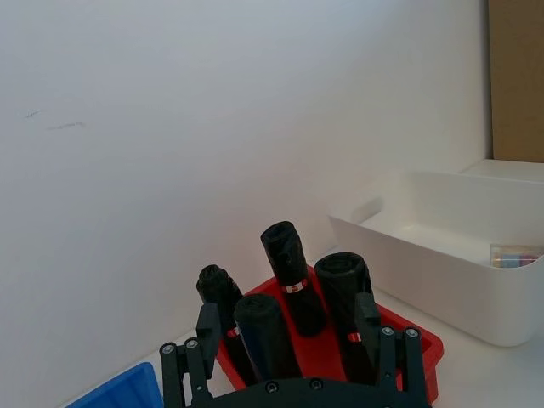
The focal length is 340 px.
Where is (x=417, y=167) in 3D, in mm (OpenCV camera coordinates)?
(315, -70, 729)

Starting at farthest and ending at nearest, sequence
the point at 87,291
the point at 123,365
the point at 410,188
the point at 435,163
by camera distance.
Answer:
1. the point at 435,163
2. the point at 410,188
3. the point at 123,365
4. the point at 87,291

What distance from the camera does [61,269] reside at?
433mm

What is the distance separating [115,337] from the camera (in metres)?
0.482

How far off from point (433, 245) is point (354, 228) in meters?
0.181

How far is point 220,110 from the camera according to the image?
49.9 centimetres

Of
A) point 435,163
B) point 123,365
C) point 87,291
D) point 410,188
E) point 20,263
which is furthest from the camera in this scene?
point 435,163

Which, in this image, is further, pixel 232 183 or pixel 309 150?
pixel 309 150

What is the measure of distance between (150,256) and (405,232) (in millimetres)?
440

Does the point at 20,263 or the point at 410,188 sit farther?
the point at 410,188

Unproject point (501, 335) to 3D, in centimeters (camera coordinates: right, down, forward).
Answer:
(23.6, 14.1, 34.3)

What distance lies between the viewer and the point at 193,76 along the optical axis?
0.473m

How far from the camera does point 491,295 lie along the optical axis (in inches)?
12.86

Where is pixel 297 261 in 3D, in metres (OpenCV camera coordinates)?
(0.028, 0.075, 0.402)

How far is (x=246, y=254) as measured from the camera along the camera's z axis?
0.564 metres

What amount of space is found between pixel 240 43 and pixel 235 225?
0.278m

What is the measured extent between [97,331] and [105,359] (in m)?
0.048

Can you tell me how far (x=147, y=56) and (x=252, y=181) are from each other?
9.14 inches

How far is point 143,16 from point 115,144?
0.554 ft

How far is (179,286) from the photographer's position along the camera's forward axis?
1.697 ft

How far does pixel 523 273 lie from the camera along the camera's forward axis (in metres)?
0.302

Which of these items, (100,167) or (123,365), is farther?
(123,365)

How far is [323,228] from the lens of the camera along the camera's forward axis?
634mm
